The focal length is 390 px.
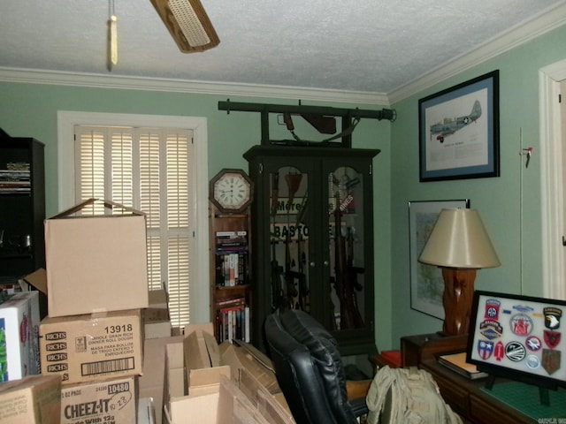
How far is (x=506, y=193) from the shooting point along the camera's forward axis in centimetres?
226

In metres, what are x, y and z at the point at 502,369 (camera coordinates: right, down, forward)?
(0.91, 0.66, 1.61)

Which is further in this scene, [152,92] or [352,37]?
[152,92]

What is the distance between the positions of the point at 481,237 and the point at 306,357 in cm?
138

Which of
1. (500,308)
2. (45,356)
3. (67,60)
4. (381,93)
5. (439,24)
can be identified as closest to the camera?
(45,356)

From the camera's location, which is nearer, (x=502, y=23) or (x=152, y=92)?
(x=502, y=23)

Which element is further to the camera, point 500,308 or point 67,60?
point 67,60

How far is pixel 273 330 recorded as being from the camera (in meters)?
1.42

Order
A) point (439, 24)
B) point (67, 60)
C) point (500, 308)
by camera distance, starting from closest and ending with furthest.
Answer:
point (500, 308) → point (439, 24) → point (67, 60)

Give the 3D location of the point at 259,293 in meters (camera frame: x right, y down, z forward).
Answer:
(-0.17, 0.58, 2.74)

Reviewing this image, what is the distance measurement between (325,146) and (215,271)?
1.28 meters

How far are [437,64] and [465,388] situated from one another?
6.71ft

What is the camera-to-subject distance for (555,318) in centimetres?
155

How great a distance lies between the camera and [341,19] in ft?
6.50

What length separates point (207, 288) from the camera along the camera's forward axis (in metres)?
3.01

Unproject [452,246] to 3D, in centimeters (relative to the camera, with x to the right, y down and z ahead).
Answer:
(92, 19, 209)

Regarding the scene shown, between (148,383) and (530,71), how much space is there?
2.55 m

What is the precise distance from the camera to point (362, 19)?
1982 millimetres

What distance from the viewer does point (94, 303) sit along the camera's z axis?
1362 millimetres

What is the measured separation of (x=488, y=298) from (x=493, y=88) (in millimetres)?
1289

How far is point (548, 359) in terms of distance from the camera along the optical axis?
1.52 metres

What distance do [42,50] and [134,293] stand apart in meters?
1.82

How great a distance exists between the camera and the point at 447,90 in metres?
2.66
